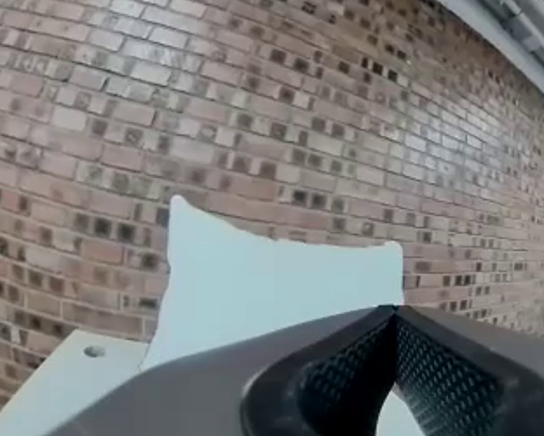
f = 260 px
1. How far is point [251, 197] from point [271, 227]?
a. 420 millimeters b. 101 millimeters c. 162 millimeters d. 261 millimeters
b
2. How far is point [271, 227] from me, looking through this camera?
a. 798 millimeters b. 168 millimeters c. 77 millimeters d. 366 millimeters
a
3. Depth-wise, point [536, 138] or point [426, 114]: which comes first?
a. point [536, 138] b. point [426, 114]
b
4. dist point [536, 138] to point [534, 9]?
a. 859 millimeters b. 411 millimeters c. 196 millimeters d. 1795 millimeters
a
5. How far off is point [410, 231] from whoever took this picture?
a. 3987 millimeters b. 1460 millimeters c. 884 millimeters d. 2413 millimeters
c
6. Depth to point [438, 154], please.
a. 272 millimeters b. 495 millimeters c. 900 millimeters
c
